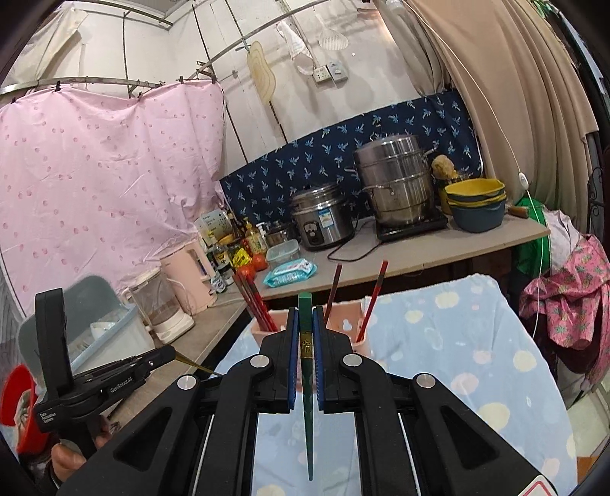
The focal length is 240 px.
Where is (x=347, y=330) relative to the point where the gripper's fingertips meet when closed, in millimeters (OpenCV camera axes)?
(69, 90, 258)

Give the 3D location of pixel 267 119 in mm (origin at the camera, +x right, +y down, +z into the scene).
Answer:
(-229, -807, 1214)

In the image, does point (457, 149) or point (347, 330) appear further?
point (457, 149)

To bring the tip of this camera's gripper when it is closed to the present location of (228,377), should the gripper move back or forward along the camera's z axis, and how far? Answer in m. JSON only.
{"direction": "back", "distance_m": 0.062}

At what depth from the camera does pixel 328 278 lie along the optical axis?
763 mm

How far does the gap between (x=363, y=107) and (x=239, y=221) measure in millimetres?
971

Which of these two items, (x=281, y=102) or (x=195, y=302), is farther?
(x=281, y=102)

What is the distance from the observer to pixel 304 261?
0.88 meters

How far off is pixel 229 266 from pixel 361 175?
0.69 meters

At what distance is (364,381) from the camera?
0.07 meters

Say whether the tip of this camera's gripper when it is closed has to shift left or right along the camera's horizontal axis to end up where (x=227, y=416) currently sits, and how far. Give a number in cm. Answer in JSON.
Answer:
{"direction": "left", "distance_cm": 2.2}

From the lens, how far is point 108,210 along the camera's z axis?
0.65 metres

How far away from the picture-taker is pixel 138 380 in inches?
5.28

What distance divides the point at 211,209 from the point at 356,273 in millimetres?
983

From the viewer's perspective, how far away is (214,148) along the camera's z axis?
1.23 m

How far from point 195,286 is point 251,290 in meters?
0.47

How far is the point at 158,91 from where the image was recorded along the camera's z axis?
0.85m

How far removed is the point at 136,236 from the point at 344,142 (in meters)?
1.04

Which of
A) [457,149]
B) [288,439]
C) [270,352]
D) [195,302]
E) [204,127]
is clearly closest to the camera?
[270,352]

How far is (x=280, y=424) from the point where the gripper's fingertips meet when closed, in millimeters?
323

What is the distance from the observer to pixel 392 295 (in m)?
0.58

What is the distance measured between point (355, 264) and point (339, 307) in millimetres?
421

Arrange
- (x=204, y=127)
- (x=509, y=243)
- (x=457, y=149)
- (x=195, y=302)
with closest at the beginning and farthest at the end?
(x=509, y=243) < (x=195, y=302) < (x=457, y=149) < (x=204, y=127)

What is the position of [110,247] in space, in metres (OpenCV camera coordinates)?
(-0.719, -0.034, 0.644)

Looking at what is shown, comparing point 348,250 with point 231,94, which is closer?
point 348,250

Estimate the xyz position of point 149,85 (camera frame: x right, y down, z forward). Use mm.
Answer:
(-886, -962, 836)

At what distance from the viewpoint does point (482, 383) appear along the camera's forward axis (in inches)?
9.83
